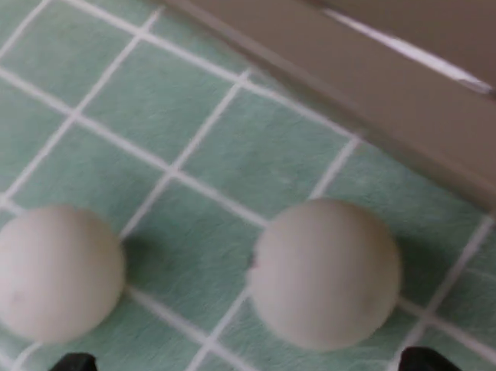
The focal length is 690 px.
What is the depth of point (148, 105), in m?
0.256
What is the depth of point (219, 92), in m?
0.250
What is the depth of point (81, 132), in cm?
25.8
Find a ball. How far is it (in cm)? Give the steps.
Position in the image: (55, 257)
Edges: (3, 323), (104, 222)
Apparent span = √((104 − 3)² + (323 − 222)²) = 143 px
Actual span ≈ 4.1 cm
Distance = focal length × actual span / apparent span = 690 × 4.1 / 143 = 19.8 cm
